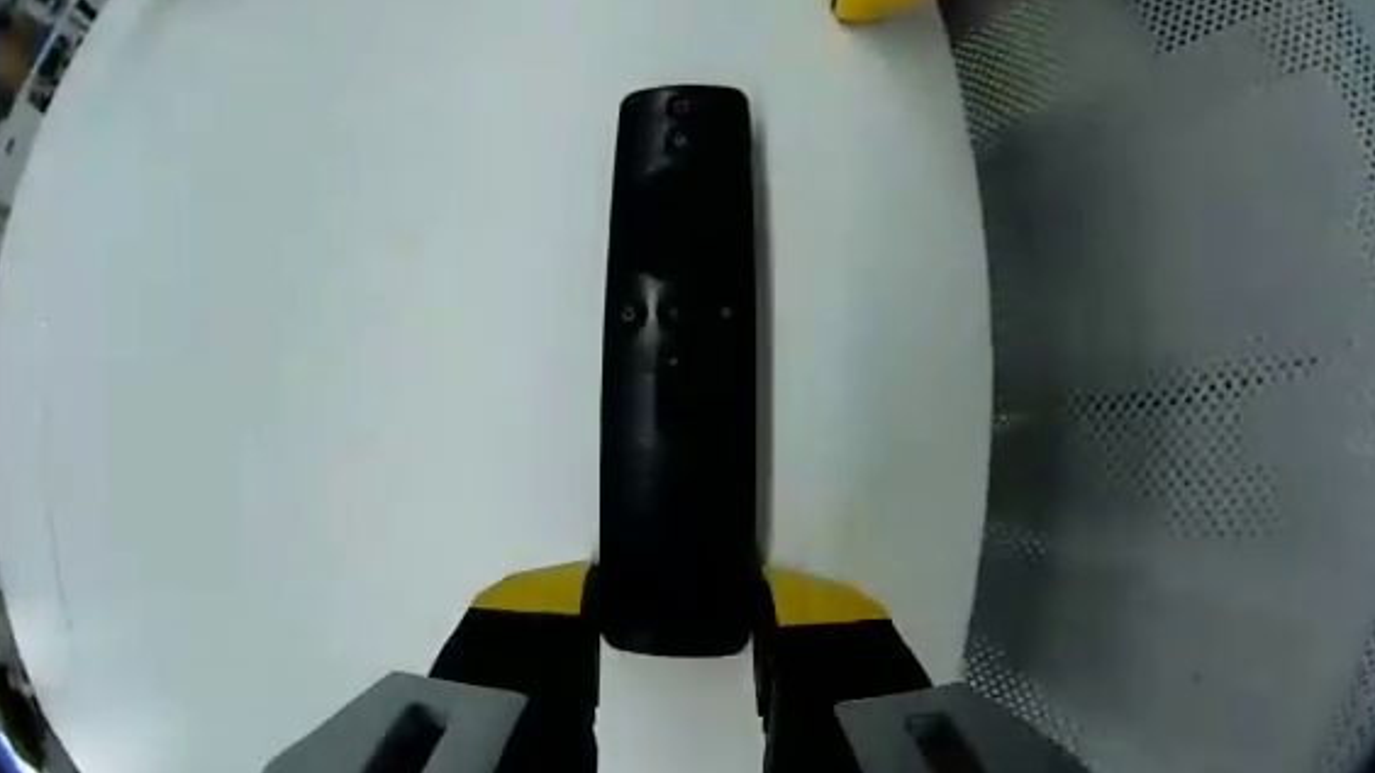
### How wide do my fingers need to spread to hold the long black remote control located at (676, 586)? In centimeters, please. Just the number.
3.3

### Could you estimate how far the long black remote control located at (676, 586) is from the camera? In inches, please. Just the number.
3.9

